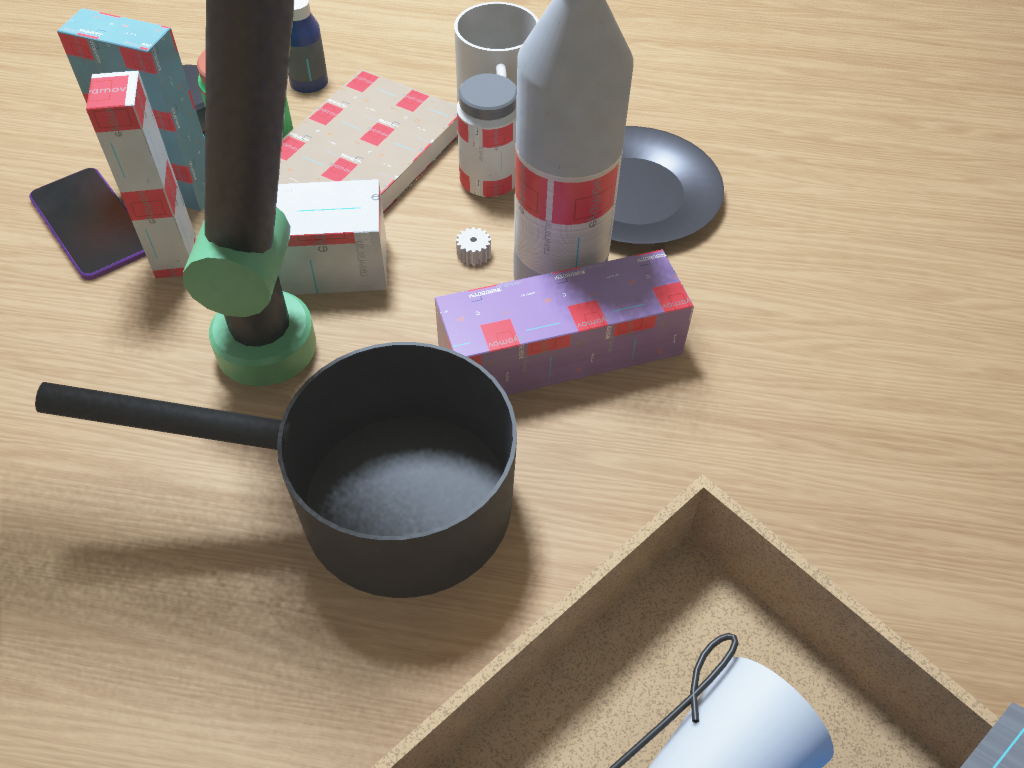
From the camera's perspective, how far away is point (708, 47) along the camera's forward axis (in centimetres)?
113.3

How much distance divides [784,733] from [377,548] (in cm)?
28.0

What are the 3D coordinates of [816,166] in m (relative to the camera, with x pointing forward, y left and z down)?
(1.006, -0.321, -0.229)

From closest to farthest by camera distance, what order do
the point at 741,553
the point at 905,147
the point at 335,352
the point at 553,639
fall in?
the point at 553,639 → the point at 741,553 → the point at 335,352 → the point at 905,147

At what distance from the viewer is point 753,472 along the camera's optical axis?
0.776m

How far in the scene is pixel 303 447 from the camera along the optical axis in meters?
0.732

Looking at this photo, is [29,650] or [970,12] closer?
[29,650]

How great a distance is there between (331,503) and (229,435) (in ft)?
0.357

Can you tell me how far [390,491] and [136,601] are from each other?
0.202m

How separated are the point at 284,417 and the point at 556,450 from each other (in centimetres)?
22.6

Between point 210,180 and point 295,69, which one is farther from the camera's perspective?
point 295,69

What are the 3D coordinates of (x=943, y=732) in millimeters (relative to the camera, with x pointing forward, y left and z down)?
(623, -281, 227)

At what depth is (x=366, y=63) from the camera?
110.6 centimetres

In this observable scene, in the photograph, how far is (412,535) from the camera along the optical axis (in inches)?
24.85

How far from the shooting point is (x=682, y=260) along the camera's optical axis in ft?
3.018

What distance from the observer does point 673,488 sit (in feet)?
2.513

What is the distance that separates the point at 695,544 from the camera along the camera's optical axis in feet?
2.403
